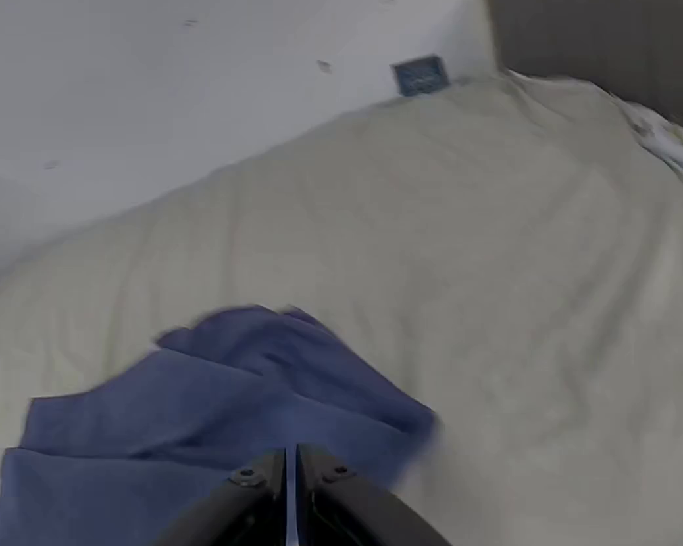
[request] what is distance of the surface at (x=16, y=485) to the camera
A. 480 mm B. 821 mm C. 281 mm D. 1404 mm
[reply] C
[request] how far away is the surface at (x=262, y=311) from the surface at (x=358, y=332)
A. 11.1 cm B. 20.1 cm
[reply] A
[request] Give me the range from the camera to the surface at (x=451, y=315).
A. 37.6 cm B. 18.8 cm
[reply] A
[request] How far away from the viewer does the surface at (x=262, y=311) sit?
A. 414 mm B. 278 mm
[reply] A
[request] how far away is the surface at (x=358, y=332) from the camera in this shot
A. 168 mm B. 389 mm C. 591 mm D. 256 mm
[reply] B
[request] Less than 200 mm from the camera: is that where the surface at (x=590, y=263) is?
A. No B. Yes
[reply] A
